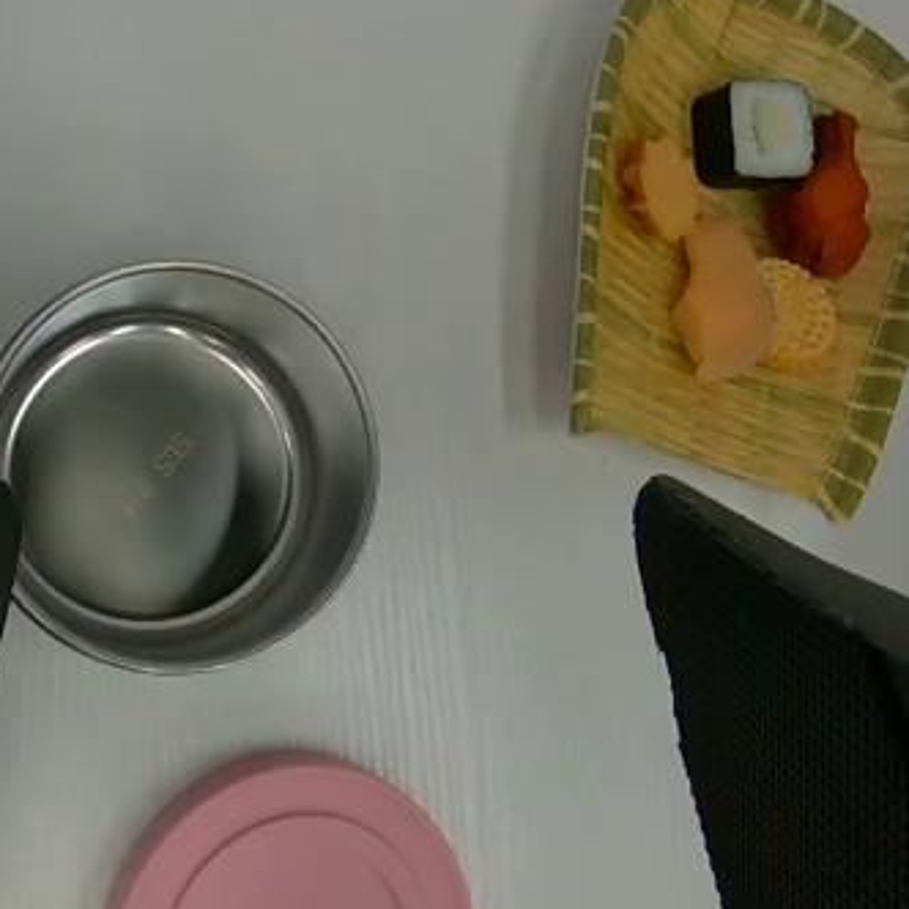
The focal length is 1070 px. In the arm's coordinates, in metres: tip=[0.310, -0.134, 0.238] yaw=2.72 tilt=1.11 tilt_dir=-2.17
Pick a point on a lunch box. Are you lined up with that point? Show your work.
Lunch box: at (173, 464)
Spot straight below the gripper: (111, 559)
Error right in the image: about 0.020 m
Error up in the image: about 0.032 m
Image right, in the arm's axes = (cos(yaw), sin(yaw)) = (cos(2.72), sin(2.72)) = (-0.912, 0.409)
Image up, in the arm's axes = (-sin(yaw), cos(yaw)) = (-0.409, -0.912)
Move = error right * image right + error up * image up = 0.020 * (-0.912, 0.409) + 0.032 * (-0.409, -0.912) = (-0.031, -0.021) m
New position = tip + move = (0.310, -0.134) + (-0.031, -0.021) = (0.279, -0.155) m
Length of the move = sqrt((-0.031)^2 + (-0.021)^2) = 0.037 m
Lined up (within 0.02 m)? 0.037 >= 0.02, so no
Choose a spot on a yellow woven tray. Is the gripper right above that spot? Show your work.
Yellow woven tray: at (603, 313)
Spot straight below the gripper: (111, 559)
Error right in the image: about 0.175 m
Error up in the image: about 0.091 m
Image right, in the arm's axes = (cos(yaw), sin(yaw)) = (cos(2.72), sin(2.72)) = (-0.912, 0.409)
Image up, in the arm's axes = (-sin(yaw), cos(yaw)) = (-0.409, -0.912)
Move = error right * image right + error up * image up = 0.175 * (-0.912, 0.409) + 0.091 * (-0.409, -0.912) = (-0.197, -0.011) m
New position = tip + move = (0.310, -0.134) + (-0.197, -0.011) = (0.113, -0.145) m
Length of the move = sqrt((-0.197)^2 + (-0.011)^2) = 0.197 m
Lined up (within 0.02 m)? 0.197 >= 0.02, so no
